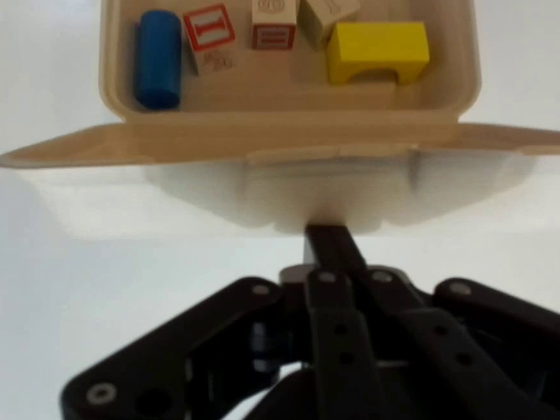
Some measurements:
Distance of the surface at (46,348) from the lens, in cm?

28.5 cm

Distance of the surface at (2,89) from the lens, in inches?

12.9 in

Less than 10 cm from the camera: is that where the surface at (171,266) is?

No

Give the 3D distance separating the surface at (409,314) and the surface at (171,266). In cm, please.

22.2 cm

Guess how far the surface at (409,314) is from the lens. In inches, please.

4.2 in

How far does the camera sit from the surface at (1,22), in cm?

34.1 cm

